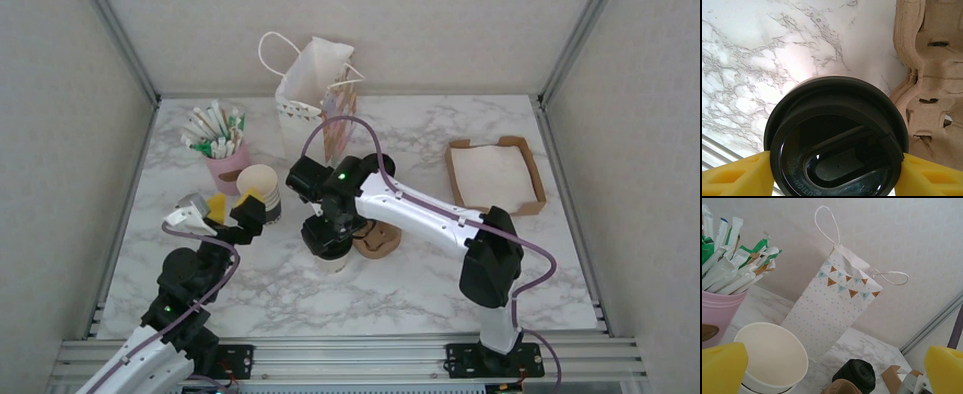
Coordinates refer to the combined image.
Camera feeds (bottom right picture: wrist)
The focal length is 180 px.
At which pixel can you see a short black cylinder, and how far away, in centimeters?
(857, 373), 40.8 centimeters

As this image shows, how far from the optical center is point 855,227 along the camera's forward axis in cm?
57.1

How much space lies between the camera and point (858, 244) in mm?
604

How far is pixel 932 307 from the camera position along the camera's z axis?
0.847 m

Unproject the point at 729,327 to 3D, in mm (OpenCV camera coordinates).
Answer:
(-226, 68, 389)

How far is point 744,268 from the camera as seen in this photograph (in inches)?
8.30

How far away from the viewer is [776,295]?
614 millimetres

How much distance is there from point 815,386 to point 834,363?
117 millimetres

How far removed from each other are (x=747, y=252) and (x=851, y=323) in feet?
0.708

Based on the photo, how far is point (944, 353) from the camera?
79 mm

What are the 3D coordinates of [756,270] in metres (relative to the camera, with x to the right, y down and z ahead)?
(-0.098, -0.033, 0.228)

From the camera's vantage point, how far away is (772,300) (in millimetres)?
567

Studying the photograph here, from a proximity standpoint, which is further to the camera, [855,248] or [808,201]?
[855,248]

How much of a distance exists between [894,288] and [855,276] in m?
0.474

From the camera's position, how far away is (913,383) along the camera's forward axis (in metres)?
0.175

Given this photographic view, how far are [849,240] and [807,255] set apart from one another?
0.146 meters

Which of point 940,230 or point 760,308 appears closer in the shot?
point 760,308

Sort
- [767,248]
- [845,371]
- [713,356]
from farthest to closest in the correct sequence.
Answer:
[845,371] → [767,248] → [713,356]
